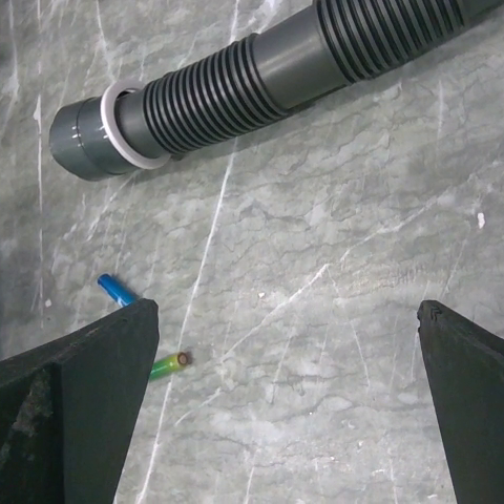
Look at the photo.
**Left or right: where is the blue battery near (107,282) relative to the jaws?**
Left.

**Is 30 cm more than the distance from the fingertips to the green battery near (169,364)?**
Yes.

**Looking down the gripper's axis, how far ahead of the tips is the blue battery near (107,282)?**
4.2 in.

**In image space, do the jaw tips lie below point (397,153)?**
Yes.

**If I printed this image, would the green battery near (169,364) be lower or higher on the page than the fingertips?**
Lower.

